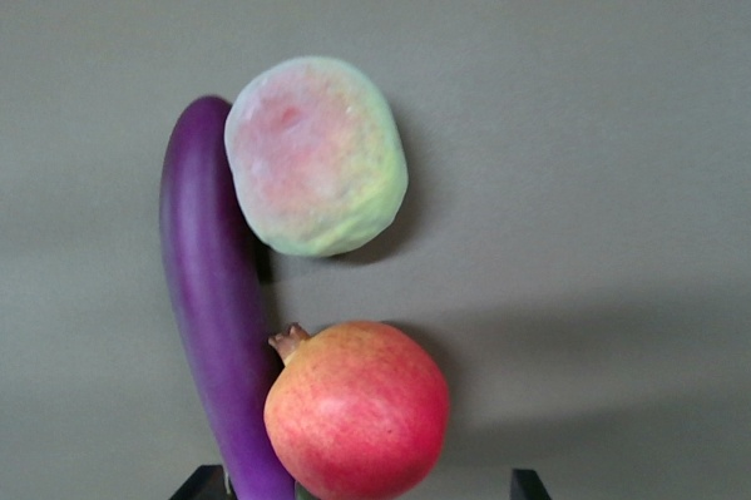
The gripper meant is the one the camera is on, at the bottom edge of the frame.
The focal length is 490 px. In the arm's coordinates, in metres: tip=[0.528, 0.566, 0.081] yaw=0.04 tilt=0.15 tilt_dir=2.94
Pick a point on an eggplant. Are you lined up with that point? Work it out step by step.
Eggplant: pixel (215, 326)
Spot straight below the gripper: (381, 458)
Offset right in the image ≈ -0.079 m
Offset up in the image ≈ 0.046 m
Image right, in the arm's axes = (cos(yaw), sin(yaw)) = (cos(0.04), sin(0.04)) = (0.999, 0.040)
Image up, in the arm's axes = (-sin(yaw), cos(yaw)) = (-0.040, 0.999)
Move = offset right × image right + offset up × image up = -0.079 × (0.999, 0.040) + 0.046 × (-0.040, 0.999) = (-0.081, 0.043) m
Target = tip + move = (0.528, 0.566) + (-0.081, 0.043) = (0.447, 0.609) m
Length of the move = √((-0.081)² + 0.043²) = 0.092 m
Lined up (within 0.02 m)? 0.092 ≥ 0.02, so no
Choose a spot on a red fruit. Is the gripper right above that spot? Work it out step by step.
Red fruit: pixel (357, 415)
Spot straight below the gripper: (381, 458)
Offset right in the image ≈ -0.008 m
Offset up in the image ≈ 0.016 m
Image right, in the arm's axes = (cos(yaw), sin(yaw)) = (cos(0.04), sin(0.04)) = (0.999, 0.040)
Image up, in the arm's axes = (-sin(yaw), cos(yaw)) = (-0.040, 0.999)
Move = offset right × image right + offset up × image up = -0.008 × (0.999, 0.040) + 0.016 × (-0.040, 0.999) = (-0.009, 0.016) m
Target = tip + move = (0.528, 0.566) + (-0.009, 0.016) = (0.519, 0.582) m
Length of the move = √((-0.009)² + 0.016²) = 0.018 m
Lined up (within 0.02 m)? 0.018 < 0.02, so yes
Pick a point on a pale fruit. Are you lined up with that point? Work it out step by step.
Pale fruit: pixel (316, 157)
Spot straight below the gripper: (381, 458)
Offset right in the image ≈ -0.020 m
Offset up in the image ≈ 0.111 m
Image right, in the arm's axes = (cos(yaw), sin(yaw)) = (cos(0.04), sin(0.04)) = (0.999, 0.040)
Image up, in the arm's axes = (-sin(yaw), cos(yaw)) = (-0.040, 0.999)
Move = offset right × image right + offset up × image up = -0.020 × (0.999, 0.040) + 0.111 × (-0.040, 0.999) = (-0.024, 0.110) m
Target = tip + move = (0.528, 0.566) + (-0.024, 0.110) = (0.504, 0.676) m
Length of the move = √((-0.024)² + 0.110²) = 0.113 m
Lined up (within 0.02 m)? 0.113 ≥ 0.02, so no
